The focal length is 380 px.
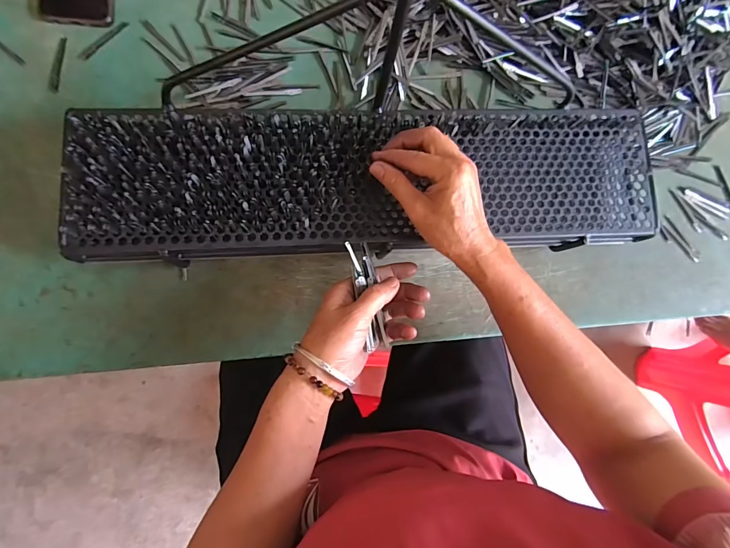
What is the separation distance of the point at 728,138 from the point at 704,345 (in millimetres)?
773

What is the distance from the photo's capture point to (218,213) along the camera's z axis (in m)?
0.36

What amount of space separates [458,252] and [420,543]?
21.5cm

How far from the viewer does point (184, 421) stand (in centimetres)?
98.8

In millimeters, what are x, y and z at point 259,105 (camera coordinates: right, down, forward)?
(-124, -199, 448)

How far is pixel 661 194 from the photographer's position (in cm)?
50.1

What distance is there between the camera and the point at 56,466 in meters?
0.94

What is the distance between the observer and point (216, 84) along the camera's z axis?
447 mm

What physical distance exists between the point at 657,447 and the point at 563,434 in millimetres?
77

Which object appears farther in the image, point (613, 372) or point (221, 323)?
point (221, 323)

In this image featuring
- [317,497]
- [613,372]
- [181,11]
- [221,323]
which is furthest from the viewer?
[181,11]

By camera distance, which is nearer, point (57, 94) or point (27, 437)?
point (57, 94)

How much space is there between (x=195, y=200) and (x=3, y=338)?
25.5 cm

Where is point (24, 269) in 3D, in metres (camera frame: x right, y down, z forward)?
(-0.357, -0.005, 0.399)

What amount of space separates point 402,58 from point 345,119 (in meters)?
0.16

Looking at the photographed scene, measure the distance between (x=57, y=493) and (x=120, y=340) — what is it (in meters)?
0.88

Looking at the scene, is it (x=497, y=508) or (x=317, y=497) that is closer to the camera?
(x=497, y=508)

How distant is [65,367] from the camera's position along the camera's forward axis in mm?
396

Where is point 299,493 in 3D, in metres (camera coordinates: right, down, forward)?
(-0.054, 0.179, 0.310)

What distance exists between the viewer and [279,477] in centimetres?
30.1

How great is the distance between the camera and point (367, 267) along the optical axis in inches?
13.88

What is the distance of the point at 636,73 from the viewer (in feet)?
1.64

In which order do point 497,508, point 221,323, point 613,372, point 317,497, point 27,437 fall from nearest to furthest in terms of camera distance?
point 497,508, point 613,372, point 317,497, point 221,323, point 27,437
